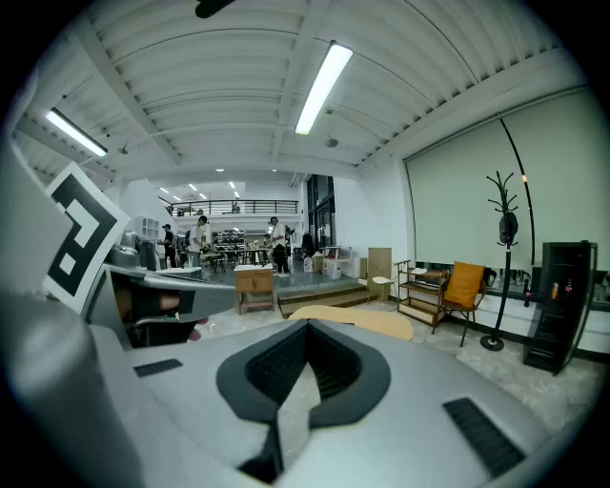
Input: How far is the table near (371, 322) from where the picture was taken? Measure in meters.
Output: 1.037 meters
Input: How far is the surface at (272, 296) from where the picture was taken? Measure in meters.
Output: 2.434 meters
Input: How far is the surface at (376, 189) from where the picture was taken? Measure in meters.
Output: 2.734 meters
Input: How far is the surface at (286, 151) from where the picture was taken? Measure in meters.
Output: 2.499 meters
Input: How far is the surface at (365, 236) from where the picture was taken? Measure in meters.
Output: 3.211 meters
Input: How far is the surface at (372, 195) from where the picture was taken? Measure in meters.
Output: 2.899 meters
